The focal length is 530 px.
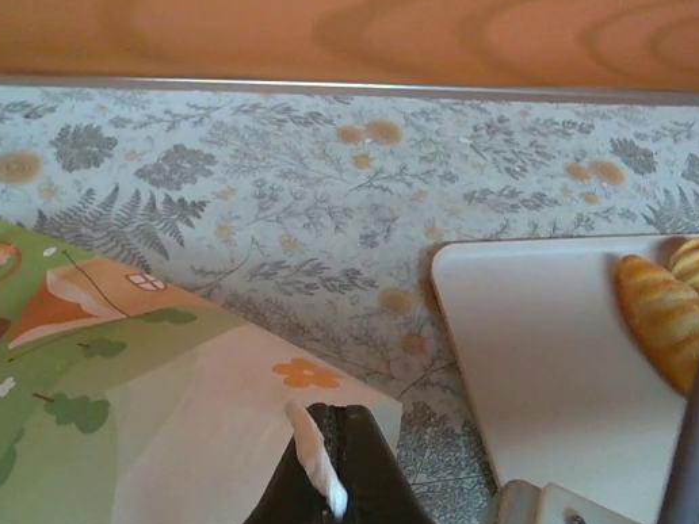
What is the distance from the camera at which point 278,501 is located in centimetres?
6.2

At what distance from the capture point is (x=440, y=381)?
415 millimetres

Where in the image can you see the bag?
[96, 439]

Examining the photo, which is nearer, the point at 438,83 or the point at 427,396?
the point at 427,396

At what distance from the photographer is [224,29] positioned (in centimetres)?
54.6

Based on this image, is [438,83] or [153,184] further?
[438,83]

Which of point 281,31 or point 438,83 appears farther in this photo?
point 438,83

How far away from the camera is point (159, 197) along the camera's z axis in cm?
46.0

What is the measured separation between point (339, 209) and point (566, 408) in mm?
253

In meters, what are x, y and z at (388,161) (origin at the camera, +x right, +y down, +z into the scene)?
(0.039, -0.103, 0.544)

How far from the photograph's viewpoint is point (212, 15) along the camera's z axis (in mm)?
533

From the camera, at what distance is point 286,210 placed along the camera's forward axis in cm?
48.0

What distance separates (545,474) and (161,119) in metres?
0.458

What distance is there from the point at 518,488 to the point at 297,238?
0.328 meters

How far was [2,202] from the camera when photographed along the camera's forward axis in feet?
1.389

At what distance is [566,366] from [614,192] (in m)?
0.243

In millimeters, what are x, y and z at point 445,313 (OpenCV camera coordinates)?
(78, 42, 442)

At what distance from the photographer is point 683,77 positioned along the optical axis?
2.461ft
